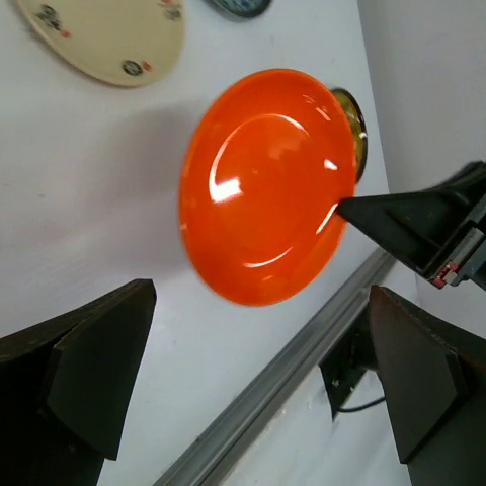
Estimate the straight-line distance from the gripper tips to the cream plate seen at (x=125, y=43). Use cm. approximately 29.2 cm
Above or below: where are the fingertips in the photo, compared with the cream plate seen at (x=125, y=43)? below
